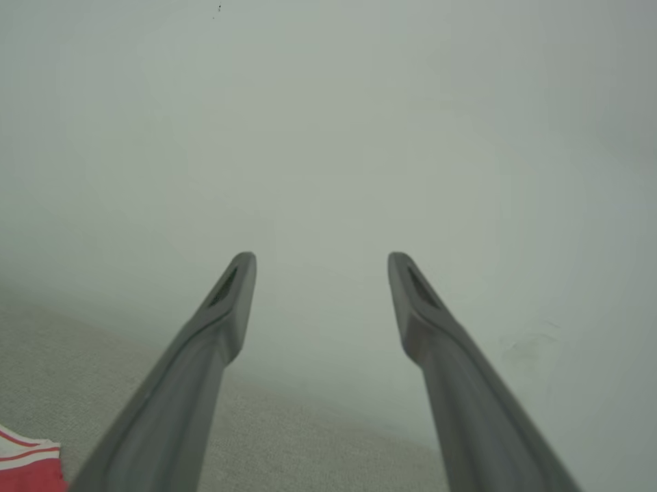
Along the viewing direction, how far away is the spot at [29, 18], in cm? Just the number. 55.5
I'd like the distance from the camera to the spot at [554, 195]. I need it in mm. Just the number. 528
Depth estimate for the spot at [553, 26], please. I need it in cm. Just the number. 48.1
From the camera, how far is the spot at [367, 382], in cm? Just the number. 60.9
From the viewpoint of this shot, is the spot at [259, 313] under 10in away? No.
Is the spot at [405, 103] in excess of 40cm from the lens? Yes.
